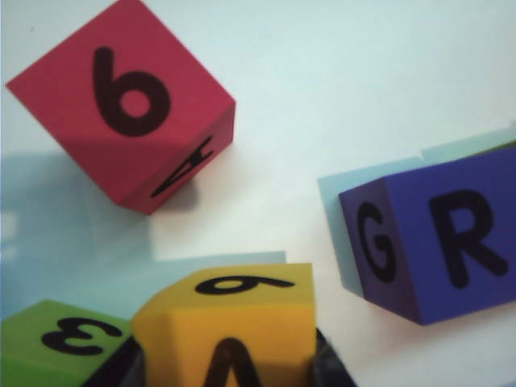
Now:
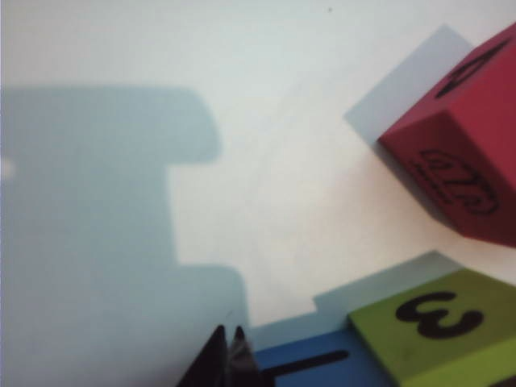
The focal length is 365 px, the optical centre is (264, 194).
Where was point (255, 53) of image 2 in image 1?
out of view
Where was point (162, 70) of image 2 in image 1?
out of view
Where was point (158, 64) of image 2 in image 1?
out of view
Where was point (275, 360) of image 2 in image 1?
out of view
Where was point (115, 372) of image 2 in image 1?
out of view
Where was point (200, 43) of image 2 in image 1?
out of view
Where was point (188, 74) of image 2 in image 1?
out of view
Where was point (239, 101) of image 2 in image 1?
out of view
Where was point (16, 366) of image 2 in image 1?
out of view
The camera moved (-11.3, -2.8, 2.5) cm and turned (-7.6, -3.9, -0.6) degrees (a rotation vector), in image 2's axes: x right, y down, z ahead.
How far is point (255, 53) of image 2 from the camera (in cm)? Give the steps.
Match in image 1: out of view, so can't triangulate
Estimated depth: about 13.4 cm
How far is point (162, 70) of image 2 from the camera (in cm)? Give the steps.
Match in image 1: out of view, so can't triangulate
Estimated depth: about 13.3 cm
